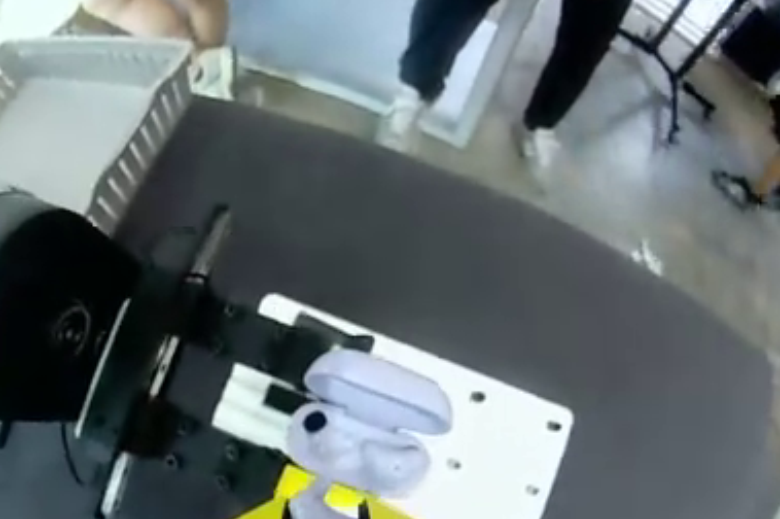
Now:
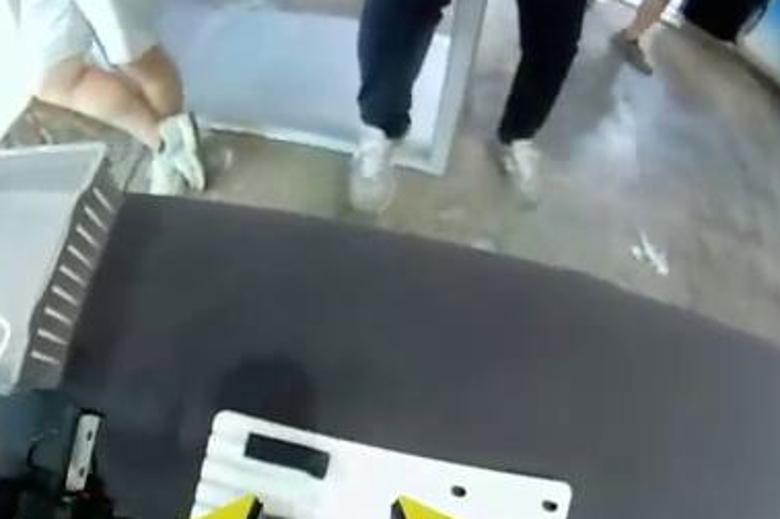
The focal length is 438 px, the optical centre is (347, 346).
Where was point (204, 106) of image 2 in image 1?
[244, 45]
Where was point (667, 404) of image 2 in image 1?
[658, 364]
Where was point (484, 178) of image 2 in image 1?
[503, 158]
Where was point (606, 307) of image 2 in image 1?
[614, 269]
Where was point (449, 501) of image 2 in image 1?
[468, 406]
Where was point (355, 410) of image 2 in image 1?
[390, 311]
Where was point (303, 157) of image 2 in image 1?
[333, 109]
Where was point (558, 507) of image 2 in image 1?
[561, 429]
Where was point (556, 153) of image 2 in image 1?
[575, 148]
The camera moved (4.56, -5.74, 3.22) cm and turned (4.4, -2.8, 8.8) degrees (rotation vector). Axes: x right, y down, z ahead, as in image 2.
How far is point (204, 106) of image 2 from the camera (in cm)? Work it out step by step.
Same point in image 1: (244, 45)
Lens distortion: too large to triangulate
Estimated depth ≈ 128.7 cm
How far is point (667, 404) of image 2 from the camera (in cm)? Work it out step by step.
Same point in image 1: (658, 364)
Lens distortion: too large to triangulate
Estimated depth ≈ 31.7 cm
